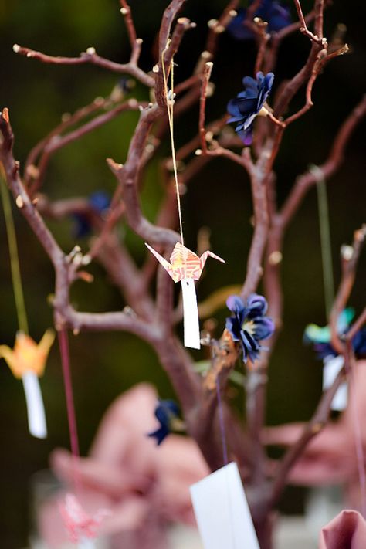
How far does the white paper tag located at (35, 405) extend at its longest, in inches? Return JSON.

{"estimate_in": 1.9}

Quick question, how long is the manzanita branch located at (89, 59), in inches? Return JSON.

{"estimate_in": 3.6}

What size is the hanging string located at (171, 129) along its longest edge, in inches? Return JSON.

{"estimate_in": 4.9}

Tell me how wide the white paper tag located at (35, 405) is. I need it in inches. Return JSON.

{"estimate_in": 0.5}

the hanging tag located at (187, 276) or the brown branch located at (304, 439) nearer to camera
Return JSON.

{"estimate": "hanging tag"}

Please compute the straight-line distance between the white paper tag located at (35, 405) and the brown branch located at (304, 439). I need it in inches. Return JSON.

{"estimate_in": 7.8}

